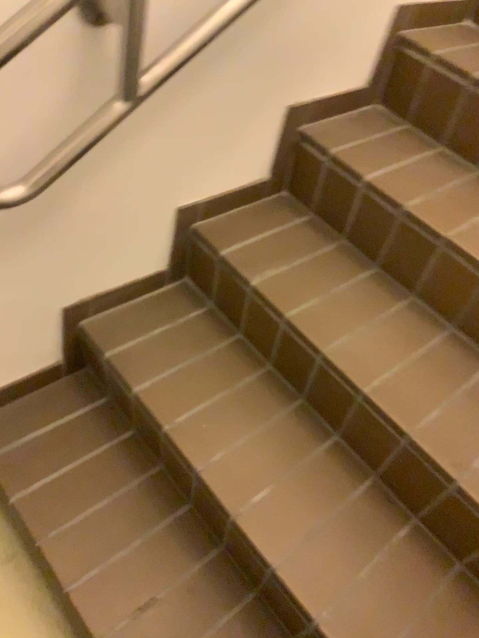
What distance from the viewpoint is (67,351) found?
48.0 inches

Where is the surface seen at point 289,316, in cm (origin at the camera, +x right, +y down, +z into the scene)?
(10, 1, 109)

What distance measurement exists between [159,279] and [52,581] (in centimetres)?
67

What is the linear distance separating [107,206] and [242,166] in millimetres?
333

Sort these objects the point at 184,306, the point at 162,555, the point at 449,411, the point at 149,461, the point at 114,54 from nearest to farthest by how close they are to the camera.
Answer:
1. the point at 114,54
2. the point at 449,411
3. the point at 162,555
4. the point at 149,461
5. the point at 184,306

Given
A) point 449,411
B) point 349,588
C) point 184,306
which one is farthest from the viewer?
point 184,306

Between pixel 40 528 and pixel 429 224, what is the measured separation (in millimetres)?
993

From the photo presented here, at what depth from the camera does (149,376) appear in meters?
1.13

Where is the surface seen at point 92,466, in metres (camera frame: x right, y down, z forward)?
(-0.31, 0.33, 1.15)

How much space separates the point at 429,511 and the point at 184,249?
739 mm

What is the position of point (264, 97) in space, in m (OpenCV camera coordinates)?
(0.05, -0.44, 1.09)

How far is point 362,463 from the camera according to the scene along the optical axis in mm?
1073

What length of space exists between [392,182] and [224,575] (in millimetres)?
883

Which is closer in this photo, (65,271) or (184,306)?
(65,271)

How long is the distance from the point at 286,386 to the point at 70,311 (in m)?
0.50

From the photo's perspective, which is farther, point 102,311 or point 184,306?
point 184,306

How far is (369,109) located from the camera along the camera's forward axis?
1.34m

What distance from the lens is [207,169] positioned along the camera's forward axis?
1.12 meters

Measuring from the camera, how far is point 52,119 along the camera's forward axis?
805 millimetres

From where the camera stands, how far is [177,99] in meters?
0.96

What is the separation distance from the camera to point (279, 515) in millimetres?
975

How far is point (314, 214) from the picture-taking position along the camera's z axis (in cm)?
130

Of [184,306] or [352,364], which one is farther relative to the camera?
[184,306]
